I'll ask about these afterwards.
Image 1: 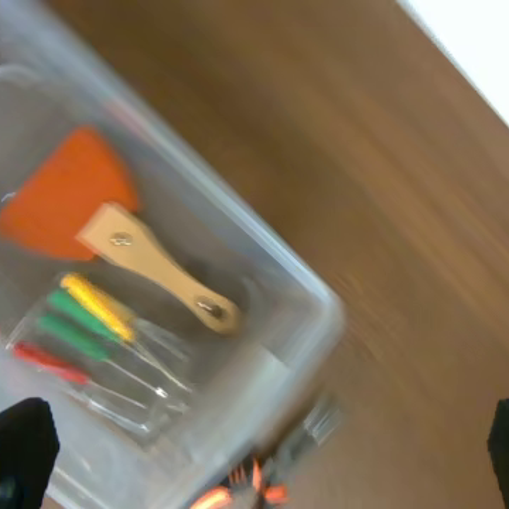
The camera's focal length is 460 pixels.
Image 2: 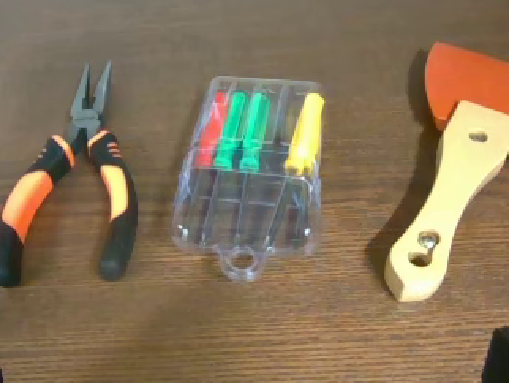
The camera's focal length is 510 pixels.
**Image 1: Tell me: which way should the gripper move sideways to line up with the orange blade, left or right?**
left

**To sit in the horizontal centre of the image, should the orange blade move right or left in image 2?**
left

